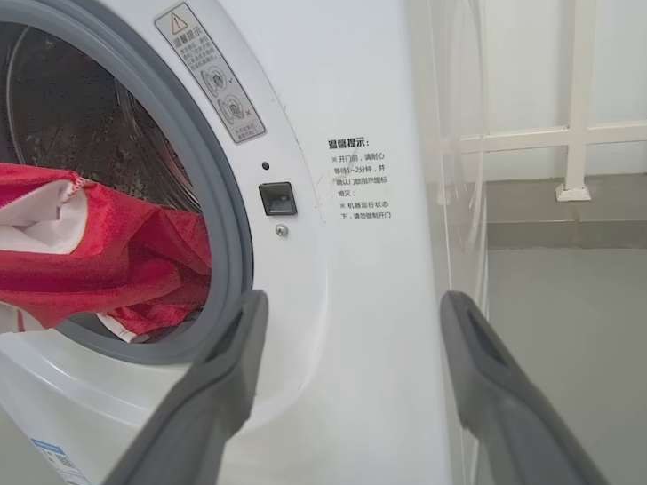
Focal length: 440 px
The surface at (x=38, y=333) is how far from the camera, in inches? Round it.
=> 19 inches.
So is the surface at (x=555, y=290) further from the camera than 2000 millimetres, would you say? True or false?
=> False.
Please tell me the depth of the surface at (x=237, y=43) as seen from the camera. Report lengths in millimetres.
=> 230 millimetres.
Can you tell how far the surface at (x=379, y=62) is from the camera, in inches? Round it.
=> 8 inches.
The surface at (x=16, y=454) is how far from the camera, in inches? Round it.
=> 29 inches.
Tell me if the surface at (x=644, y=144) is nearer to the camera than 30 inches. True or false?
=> False.
